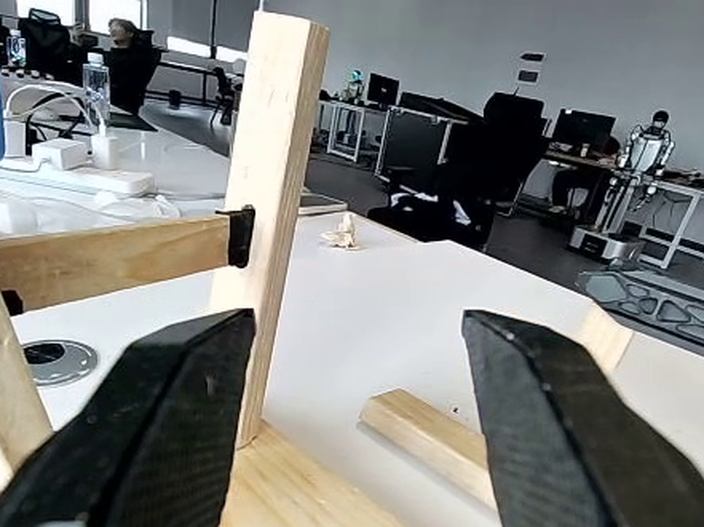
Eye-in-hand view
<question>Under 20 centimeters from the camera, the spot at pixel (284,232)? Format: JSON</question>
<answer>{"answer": false}</answer>
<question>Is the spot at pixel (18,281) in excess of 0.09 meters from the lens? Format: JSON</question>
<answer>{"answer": true}</answer>
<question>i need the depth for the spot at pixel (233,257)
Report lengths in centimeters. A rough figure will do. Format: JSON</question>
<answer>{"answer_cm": 23}</answer>
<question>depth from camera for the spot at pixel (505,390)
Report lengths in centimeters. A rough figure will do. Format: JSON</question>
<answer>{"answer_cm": 8}</answer>
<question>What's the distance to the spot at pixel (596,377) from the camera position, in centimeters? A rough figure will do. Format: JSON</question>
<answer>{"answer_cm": 7}</answer>
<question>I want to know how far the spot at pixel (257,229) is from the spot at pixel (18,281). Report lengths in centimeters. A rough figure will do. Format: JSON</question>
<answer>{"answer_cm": 10}</answer>
